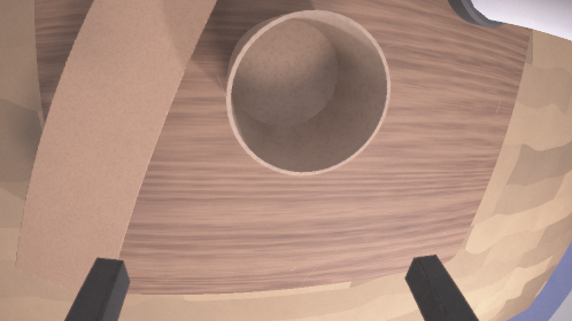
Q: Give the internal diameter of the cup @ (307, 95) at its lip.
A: about 8 centimetres
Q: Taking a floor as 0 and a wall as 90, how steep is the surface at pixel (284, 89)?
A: about 0 degrees
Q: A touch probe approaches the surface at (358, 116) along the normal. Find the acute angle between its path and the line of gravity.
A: about 85 degrees
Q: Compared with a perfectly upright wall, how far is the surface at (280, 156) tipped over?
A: about 5 degrees
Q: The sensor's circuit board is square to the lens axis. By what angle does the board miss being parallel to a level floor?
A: about 30 degrees
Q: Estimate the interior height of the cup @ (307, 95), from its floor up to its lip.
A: about 6 centimetres
